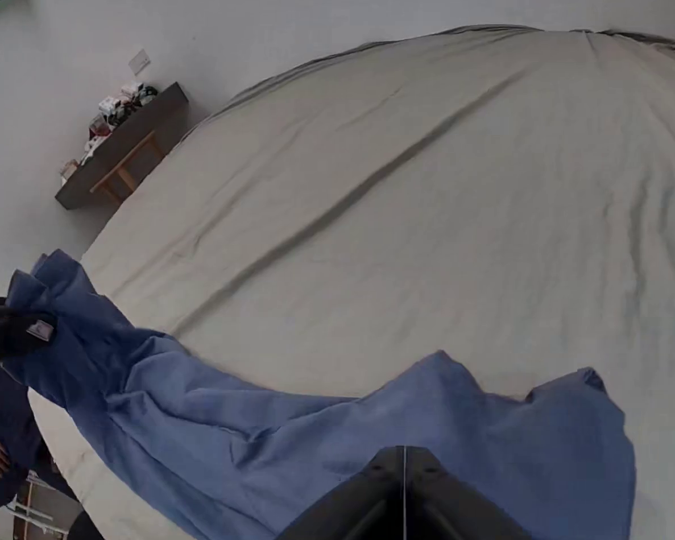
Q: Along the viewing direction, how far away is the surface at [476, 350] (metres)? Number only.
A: 0.200
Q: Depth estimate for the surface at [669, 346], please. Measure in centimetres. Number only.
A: 13.3
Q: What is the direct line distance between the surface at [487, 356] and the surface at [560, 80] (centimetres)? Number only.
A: 54.5
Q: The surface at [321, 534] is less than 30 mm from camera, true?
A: No
